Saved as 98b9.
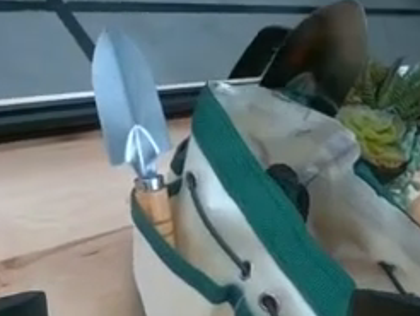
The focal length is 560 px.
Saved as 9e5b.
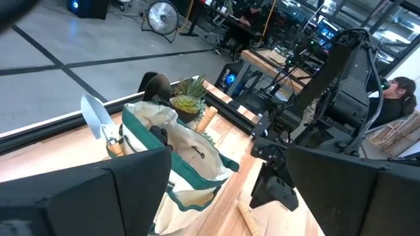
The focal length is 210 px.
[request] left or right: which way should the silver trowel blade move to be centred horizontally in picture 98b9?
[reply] Right.
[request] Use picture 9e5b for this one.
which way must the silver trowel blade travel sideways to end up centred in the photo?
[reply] Right.
